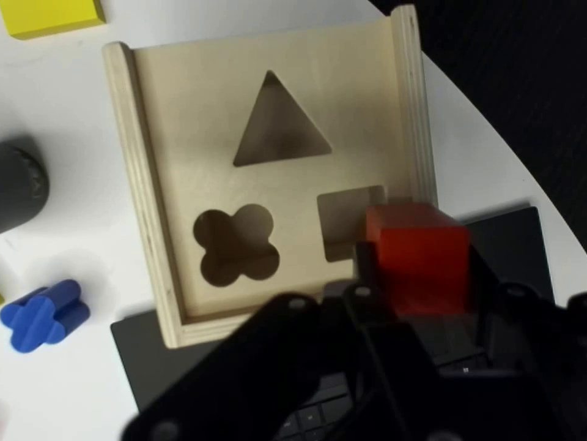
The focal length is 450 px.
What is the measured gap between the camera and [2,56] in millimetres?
328

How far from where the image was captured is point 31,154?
0.34 metres

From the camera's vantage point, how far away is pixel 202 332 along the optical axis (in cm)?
21.5

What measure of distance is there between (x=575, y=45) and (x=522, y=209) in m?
1.09

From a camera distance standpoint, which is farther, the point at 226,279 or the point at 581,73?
the point at 581,73

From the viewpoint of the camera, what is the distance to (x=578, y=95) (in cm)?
117.2

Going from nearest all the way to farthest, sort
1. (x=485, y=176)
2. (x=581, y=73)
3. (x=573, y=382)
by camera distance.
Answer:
1. (x=573, y=382)
2. (x=485, y=176)
3. (x=581, y=73)

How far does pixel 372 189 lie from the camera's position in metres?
0.22

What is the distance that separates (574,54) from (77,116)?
1280 millimetres

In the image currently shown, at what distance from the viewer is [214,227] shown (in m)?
0.23

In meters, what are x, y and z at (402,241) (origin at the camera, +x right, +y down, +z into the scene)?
(0.035, 0.007, 0.142)

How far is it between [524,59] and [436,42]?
0.799 ft

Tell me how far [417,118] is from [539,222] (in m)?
0.21

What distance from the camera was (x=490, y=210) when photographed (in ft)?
1.16

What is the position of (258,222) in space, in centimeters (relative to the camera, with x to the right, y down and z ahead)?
(-1.7, 0.1, 22.6)

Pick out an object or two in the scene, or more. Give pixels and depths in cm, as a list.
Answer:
- red block [421, 260]: 14.2 cm
- blue clover block [42, 319]: 31.5 cm

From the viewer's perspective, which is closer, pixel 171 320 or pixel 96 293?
pixel 171 320

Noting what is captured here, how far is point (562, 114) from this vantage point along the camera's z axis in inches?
46.48
